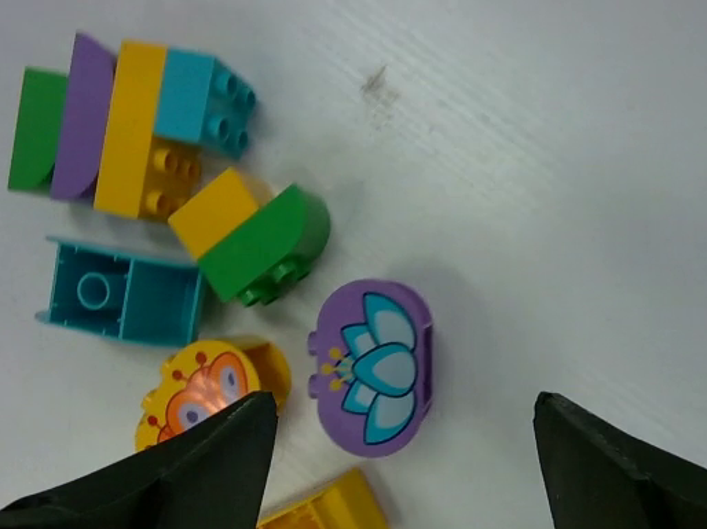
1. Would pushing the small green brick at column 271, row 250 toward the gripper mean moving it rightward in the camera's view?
yes
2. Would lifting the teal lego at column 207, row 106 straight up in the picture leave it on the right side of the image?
no
